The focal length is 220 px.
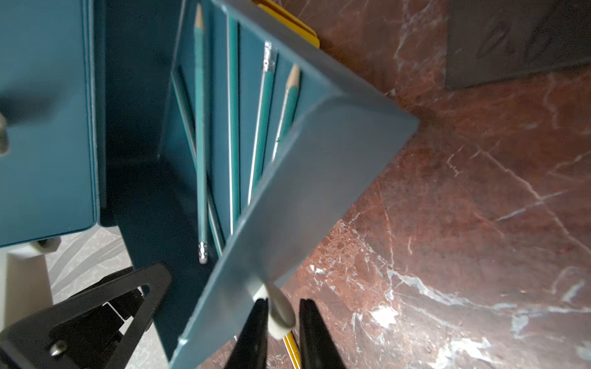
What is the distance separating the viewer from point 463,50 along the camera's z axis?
127 mm

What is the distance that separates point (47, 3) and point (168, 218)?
157 mm

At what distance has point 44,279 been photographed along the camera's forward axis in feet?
0.544

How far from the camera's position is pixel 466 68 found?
12.7cm

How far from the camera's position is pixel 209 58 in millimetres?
152

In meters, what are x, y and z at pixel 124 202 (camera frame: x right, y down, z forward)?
(-0.158, 0.016, 0.195)

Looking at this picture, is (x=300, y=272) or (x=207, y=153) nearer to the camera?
(x=207, y=153)

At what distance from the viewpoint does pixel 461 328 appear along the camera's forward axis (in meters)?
0.144

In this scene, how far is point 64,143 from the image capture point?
13.0 cm

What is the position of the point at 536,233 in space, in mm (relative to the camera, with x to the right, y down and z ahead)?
(121, 23, 119)

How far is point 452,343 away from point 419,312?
22 millimetres

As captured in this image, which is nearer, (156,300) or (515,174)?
(515,174)

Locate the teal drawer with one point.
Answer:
(299, 188)

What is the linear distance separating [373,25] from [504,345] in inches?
7.96

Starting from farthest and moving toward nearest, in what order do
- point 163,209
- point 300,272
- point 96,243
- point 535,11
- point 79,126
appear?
point 96,243 → point 300,272 → point 163,209 → point 79,126 → point 535,11

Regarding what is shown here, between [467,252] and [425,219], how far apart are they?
2.7cm

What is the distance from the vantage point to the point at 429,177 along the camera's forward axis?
147 mm

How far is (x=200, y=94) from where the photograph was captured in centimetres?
15.7
